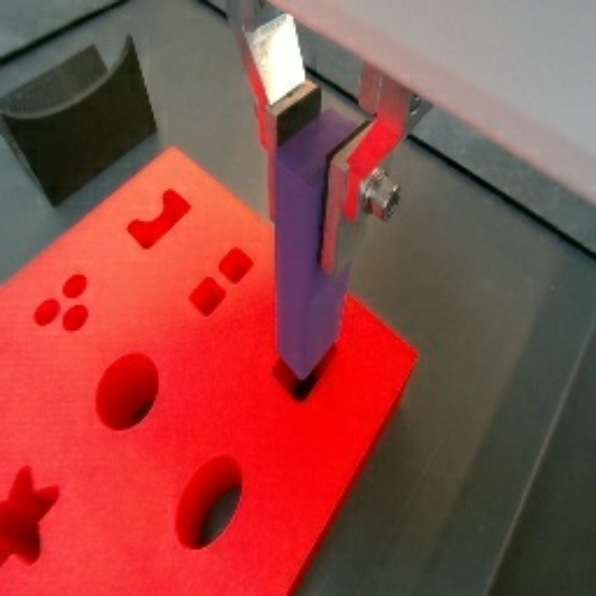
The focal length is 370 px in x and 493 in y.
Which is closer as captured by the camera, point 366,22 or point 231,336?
point 366,22

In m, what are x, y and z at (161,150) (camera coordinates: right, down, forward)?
(-0.135, -0.117, 0.378)

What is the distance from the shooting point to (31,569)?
0.166 meters

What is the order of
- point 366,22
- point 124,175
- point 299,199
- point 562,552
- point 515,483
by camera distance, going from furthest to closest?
point 124,175, point 515,483, point 562,552, point 299,199, point 366,22

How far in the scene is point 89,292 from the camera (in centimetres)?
23.5

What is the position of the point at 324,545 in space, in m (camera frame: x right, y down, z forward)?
(0.020, 0.108, 0.213)

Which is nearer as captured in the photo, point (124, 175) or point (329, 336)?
point (329, 336)

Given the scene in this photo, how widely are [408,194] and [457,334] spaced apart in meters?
0.115

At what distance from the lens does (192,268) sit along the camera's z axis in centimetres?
24.1

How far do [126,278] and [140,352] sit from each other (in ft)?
0.152

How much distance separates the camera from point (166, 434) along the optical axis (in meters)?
0.193

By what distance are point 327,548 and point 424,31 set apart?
0.206m

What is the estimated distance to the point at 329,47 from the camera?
41.3 cm

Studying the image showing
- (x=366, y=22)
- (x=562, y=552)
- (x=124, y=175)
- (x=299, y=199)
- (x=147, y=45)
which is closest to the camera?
(x=366, y=22)

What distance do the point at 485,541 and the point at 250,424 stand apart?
0.488 feet

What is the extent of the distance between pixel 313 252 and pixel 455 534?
0.541ft

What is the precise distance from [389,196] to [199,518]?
174 millimetres

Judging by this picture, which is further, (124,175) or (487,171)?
(124,175)

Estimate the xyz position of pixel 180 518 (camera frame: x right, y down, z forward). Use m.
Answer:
(-0.055, 0.081, 0.181)

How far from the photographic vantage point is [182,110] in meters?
0.407

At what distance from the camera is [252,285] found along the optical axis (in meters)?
0.235

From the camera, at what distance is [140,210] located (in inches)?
10.47

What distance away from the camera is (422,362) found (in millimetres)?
265
